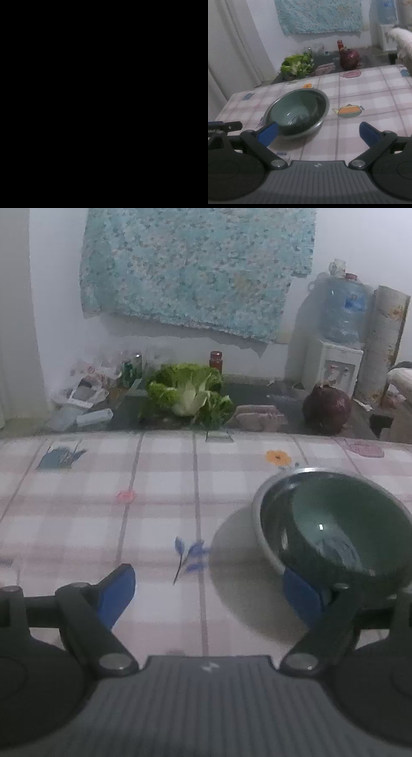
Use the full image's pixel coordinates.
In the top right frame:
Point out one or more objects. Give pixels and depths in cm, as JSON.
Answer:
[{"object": "steel bowl", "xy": [323, 111], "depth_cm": 29.1}]

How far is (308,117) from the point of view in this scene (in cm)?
28.2

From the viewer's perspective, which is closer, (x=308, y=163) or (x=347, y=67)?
(x=308, y=163)

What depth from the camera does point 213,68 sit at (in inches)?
46.07

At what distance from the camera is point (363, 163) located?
5.6cm

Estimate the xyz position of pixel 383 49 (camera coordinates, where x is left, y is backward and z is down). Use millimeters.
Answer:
(-999, -1549, -695)

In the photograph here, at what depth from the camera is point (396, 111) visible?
0.273 m

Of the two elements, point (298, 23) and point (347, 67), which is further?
point (298, 23)

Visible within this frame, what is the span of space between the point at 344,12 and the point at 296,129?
187.7 cm

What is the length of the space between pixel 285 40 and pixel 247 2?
932 millimetres

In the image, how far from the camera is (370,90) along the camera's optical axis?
360 mm

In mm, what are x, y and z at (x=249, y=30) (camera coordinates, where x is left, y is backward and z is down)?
(800, -1456, -893)

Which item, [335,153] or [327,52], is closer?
[335,153]

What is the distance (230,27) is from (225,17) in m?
0.177

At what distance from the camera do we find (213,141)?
71 mm

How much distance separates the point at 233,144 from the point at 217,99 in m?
1.502

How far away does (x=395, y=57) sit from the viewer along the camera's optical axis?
2.212 feet

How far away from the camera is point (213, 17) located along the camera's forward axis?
3.493 feet
